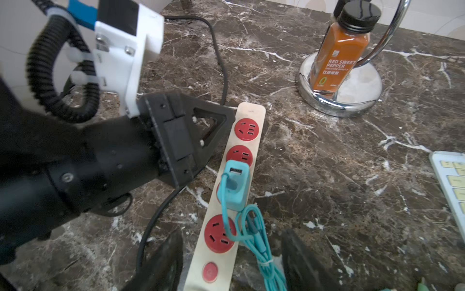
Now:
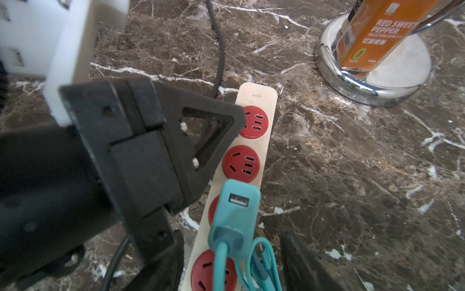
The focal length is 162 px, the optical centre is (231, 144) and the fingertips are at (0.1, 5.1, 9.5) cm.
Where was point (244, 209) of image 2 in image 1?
[239, 176]
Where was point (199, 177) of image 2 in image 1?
[204, 151]
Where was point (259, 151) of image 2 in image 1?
[252, 149]
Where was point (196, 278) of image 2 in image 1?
[208, 233]
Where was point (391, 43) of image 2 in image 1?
[343, 73]
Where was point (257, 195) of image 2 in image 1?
[247, 168]
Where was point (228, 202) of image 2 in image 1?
[229, 172]
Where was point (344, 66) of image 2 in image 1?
[315, 89]
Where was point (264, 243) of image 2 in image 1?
[254, 209]
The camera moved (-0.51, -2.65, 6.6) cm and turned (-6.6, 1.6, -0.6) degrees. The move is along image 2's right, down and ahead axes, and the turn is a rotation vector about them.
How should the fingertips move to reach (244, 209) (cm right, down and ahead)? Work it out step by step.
Same point in image 1: (239, 176)
Lens distortion: small
With the camera's turn undone = (239, 176) rotated by (6.6, -1.6, 0.6) degrees = (234, 157)
Shift in y = 157 − 209 = -52 px
Pixels from centre = 157 − 144 = 13 px
Depth = (focal length × move down − pixels from centre × move ahead) / shift = (162 × (-2.65) − 13 × 6.6) / (-52) = (-429.3 − 85.8) / (-52) = -515.1 / (-52) = 9.9 cm
Right of the camera ≈ 0.8 cm
Down from the camera ≈ 3.7 cm
Offset = (right, down, depth) − fingertips = (0.8, 3.7, 9.9) − (0.1, 5.1, 9.5) = (0.7, -1.4, 0.4) cm
If I closed now, would that point be between the fingertips? maybe
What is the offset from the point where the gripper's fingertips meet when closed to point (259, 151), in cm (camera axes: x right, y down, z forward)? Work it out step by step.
Same point in image 1: (252, 149)
Lens distortion: small
With the camera's turn undone = (252, 149) rotated by (6.6, -1.6, 0.6) degrees = (248, 131)
Shift in y = 131 − 151 = -20 px
Pixels from centre = 131 − 144 = -13 px
Depth = (focal length × move down − pixels from centre × move ahead) / shift = (162 × (-2.65) − (-13) × 6.6) / (-20) = (-429.3 − (-85.8)) / (-20) = -343.5 / (-20) = 17.2 cm
Right of the camera = (x − centre x) × depth / focal length = (259 − 231) × 17.2 / 162 = 3.0 cm
Down from the camera = (y − centre y) × depth / focal length = (151 − 144) × 17.2 / 162 = 0.7 cm
Offset = (right, down, depth) − fingertips = (3.0, 0.7, 17.2) − (0.1, 5.1, 9.5) = (2.9, -4.4, 7.7) cm
If I closed now, would that point be between the fingertips? no
